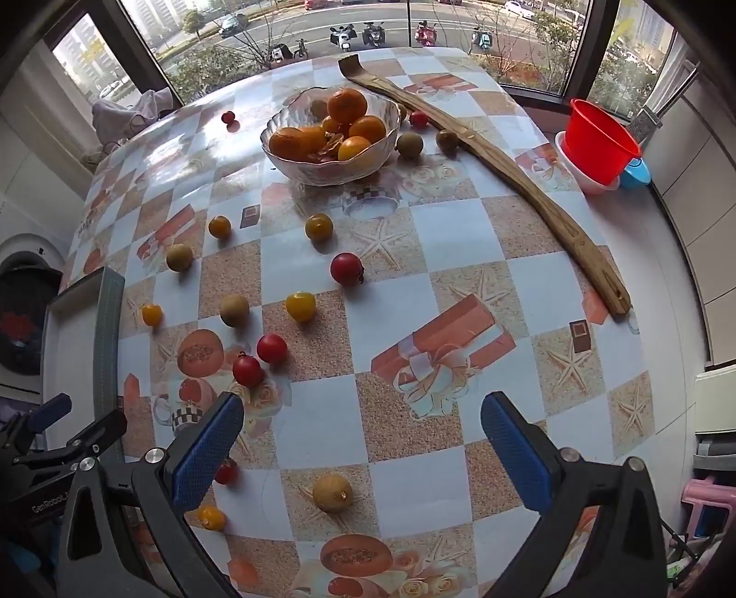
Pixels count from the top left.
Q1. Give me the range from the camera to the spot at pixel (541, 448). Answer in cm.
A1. 6.6

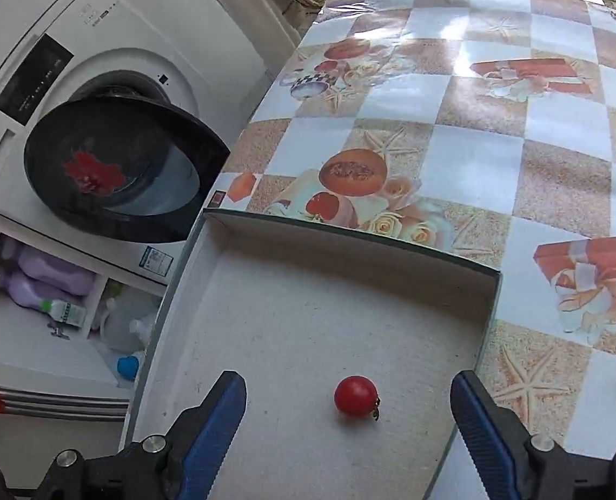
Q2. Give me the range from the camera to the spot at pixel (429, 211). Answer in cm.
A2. 19.9

